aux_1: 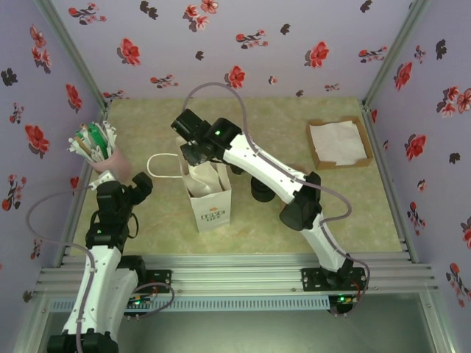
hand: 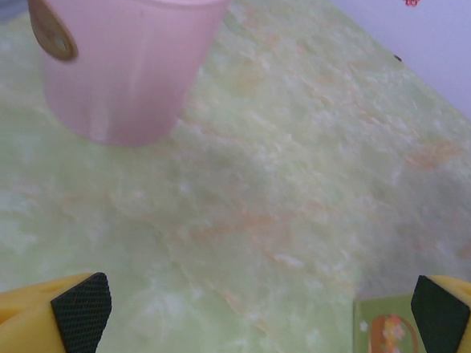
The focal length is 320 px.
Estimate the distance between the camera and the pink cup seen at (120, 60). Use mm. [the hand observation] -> 169
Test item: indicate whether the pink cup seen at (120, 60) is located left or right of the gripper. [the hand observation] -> left
